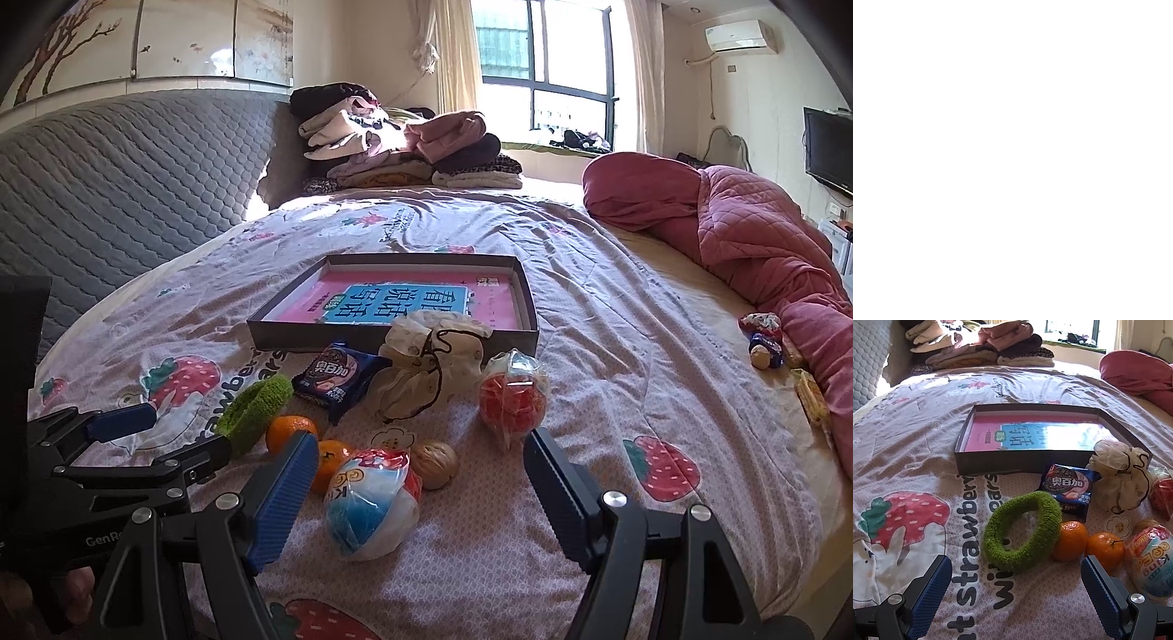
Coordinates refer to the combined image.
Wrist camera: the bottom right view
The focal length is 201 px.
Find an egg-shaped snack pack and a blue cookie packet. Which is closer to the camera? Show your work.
Egg-shaped snack pack: pixel (1157, 562), depth ≈ 12.7 cm
Blue cookie packet: pixel (1067, 486), depth ≈ 21.1 cm
Comparison: 12.7 < 21.1
Closer to the camera: egg-shaped snack pack
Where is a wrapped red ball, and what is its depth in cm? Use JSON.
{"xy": [1164, 493], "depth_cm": 19.7}
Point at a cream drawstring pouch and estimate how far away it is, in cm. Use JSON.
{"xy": [1119, 480], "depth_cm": 21.4}
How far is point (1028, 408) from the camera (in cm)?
41.6
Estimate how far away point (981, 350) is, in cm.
103.8
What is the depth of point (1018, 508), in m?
0.19
